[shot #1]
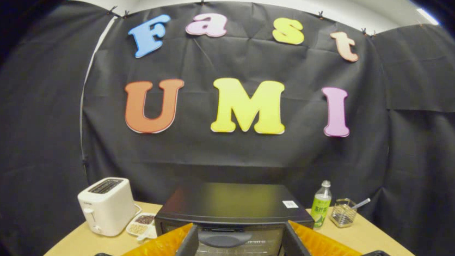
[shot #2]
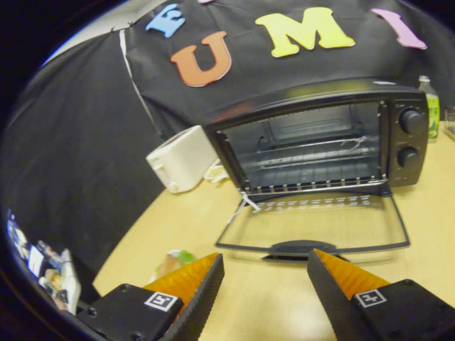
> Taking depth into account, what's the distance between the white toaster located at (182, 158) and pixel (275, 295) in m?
Around 0.434 m.
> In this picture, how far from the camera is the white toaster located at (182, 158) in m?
Around 0.501 m.
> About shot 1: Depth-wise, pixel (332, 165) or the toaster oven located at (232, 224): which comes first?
The toaster oven located at (232, 224).
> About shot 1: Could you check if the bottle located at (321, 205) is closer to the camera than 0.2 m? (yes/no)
No.
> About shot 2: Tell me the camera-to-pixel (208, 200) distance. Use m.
Around 0.446 m.
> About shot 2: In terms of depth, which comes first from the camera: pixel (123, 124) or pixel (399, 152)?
Pixel (399, 152).
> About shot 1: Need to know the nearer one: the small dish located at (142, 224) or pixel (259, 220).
Pixel (259, 220).
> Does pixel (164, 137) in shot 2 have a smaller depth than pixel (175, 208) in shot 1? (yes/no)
No.
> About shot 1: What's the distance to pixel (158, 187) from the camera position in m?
Around 0.745 m.
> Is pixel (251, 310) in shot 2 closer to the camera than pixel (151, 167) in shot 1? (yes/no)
Yes.
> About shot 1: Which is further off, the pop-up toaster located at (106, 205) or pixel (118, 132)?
Pixel (118, 132).
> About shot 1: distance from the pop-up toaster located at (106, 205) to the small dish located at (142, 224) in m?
Around 0.149 m.
